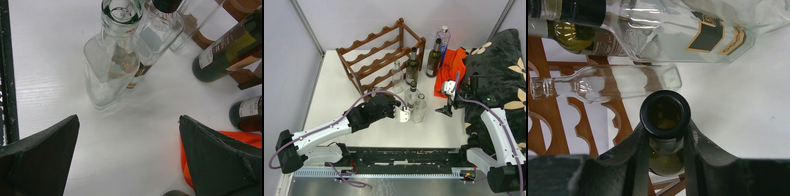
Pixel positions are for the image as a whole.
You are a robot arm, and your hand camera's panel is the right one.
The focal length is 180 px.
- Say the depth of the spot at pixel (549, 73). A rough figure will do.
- roughly 30 centimetres
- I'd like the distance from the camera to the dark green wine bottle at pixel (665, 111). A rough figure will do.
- roughly 12 centimetres
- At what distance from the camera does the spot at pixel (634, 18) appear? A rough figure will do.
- roughly 14 centimetres
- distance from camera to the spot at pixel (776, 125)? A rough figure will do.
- roughly 25 centimetres
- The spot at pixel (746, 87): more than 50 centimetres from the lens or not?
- no
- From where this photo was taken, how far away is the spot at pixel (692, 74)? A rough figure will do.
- roughly 36 centimetres
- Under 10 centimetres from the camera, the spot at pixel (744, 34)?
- no
